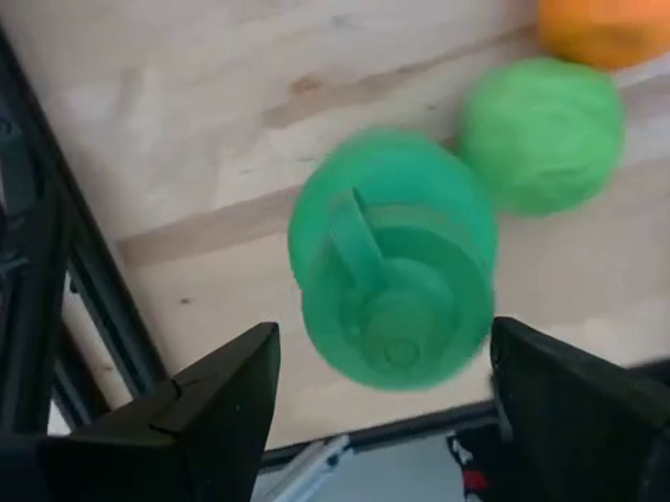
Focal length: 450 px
Q: The green apple is the goal: which vertical direction on screen gets the green bottle there?
A: Up.
Q: Relative to the green apple, tell me if the green bottle is right or left in the image.
A: Left.
Q: in this photo, which way does the green bottle have to slide to end up at the orange at pixel 610,21: right or left?
A: Right.
Q: The orange at pixel 610,21 stays where it is. Does the green bottle need to move up or down in the image to get there?
A: Up.
